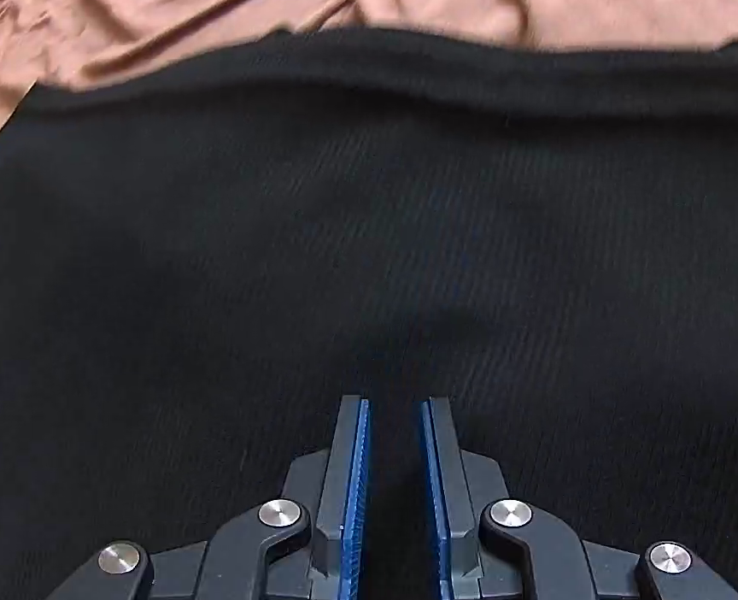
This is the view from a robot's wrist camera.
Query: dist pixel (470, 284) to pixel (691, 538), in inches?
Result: 3.4 inches
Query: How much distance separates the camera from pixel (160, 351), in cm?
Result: 16.3 centimeters
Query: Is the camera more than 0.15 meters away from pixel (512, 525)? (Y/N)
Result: N
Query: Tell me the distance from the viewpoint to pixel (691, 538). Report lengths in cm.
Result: 9.9 centimeters
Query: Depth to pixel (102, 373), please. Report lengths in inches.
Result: 6.6 inches
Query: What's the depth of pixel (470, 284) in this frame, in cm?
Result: 13.8 centimeters
